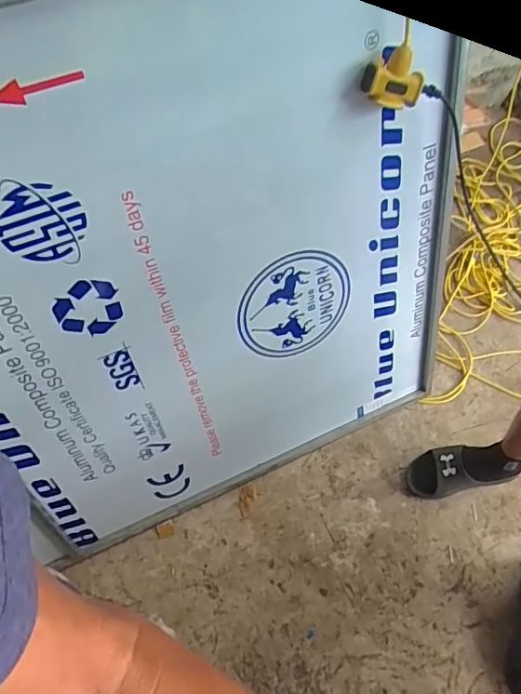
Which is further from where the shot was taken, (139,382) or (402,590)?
(402,590)

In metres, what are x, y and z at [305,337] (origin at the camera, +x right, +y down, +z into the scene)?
(0.095, -0.021, 1.104)

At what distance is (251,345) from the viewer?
1.056m

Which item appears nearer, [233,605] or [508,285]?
[233,605]

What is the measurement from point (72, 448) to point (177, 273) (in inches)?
16.60

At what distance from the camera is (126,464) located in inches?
44.01

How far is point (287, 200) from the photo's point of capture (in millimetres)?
985

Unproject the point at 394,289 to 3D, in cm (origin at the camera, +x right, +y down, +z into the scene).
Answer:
(28.8, -12.3, 112.8)

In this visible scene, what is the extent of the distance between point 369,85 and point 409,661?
112.4cm

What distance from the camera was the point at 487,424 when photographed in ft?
4.513

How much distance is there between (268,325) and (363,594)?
0.654m

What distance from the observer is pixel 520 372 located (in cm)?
146.1

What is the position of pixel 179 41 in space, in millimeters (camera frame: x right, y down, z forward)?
(-101, -378, 647)

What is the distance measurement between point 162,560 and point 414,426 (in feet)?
2.351

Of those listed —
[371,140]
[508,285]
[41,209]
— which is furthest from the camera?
[508,285]

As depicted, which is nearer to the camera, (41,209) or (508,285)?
(41,209)

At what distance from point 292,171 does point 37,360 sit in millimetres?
558

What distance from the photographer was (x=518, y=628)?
109.4 centimetres

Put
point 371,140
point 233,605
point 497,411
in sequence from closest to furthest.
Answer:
point 371,140 → point 233,605 → point 497,411

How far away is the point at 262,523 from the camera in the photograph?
49.81 inches

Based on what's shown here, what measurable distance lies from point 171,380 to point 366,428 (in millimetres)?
591

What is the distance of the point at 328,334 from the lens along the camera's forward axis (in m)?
1.130

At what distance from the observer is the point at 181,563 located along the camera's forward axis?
3.981 feet
